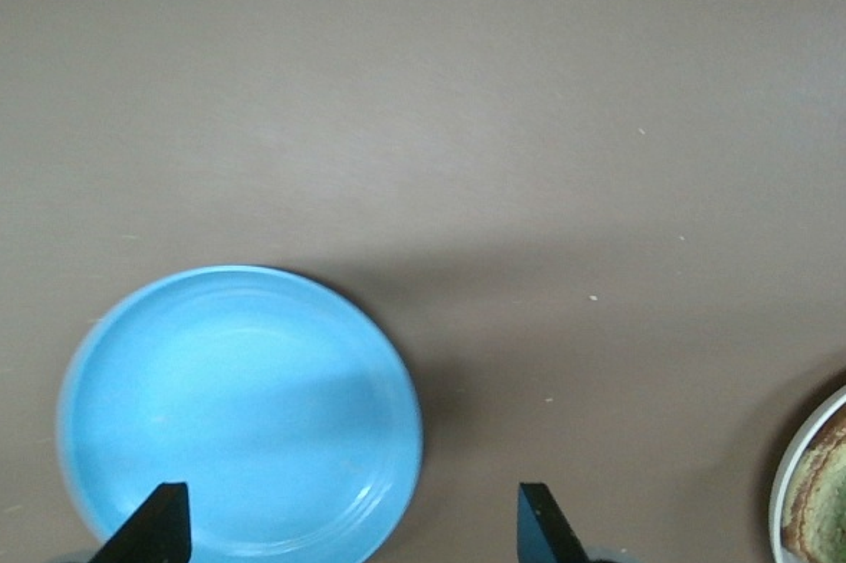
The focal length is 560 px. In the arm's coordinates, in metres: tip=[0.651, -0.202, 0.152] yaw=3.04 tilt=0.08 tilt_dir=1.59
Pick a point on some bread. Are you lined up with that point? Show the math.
Bread: pixel (815, 496)
Spot straight below the gripper: (369, 350)
Offset right in the image ≈ 0.248 m
Offset up in the image ≈ -0.085 m
Image right, in the arm's axes = (cos(yaw), sin(yaw)) = (cos(3.04), sin(3.04)) = (-0.995, 0.101)
Image up, in the arm's axes = (-sin(yaw), cos(yaw)) = (-0.101, -0.995)
Move = offset right × image right + offset up × image up = 0.248 × (-0.995, 0.101) + (-0.085) × (-0.101, -0.995) = (-0.238, 0.110) m
Goal = tip + move = (0.651, -0.202) + (-0.238, 0.110) = (0.413, -0.092) m
Length of the move = √((-0.238)² + 0.110²) = 0.262 m
Lined up (within 0.02 m)? 0.262 ≥ 0.02, so no
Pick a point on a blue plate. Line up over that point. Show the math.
Blue plate: pixel (234, 381)
Spot straight below the gripper: (369, 350)
Offset right in the image ≈ -0.078 m
Offset up in the image ≈ -0.019 m
Image right, in the arm's axes = (cos(yaw), sin(yaw)) = (cos(3.04), sin(3.04)) = (-0.995, 0.101)
Image up, in the arm's axes = (-sin(yaw), cos(yaw)) = (-0.101, -0.995)
Move = offset right × image right + offset up × image up = -0.078 × (-0.995, 0.101) + (-0.019) × (-0.101, -0.995) = (0.080, 0.011) m
Goal = tip + move = (0.651, -0.202) + (0.080, 0.011) = (0.731, -0.191) m
Length of the move = √(0.080² + 0.011²) = 0.081 m
Lined up to begin with (within 0.02 m)? 0.081 ≥ 0.02, so no
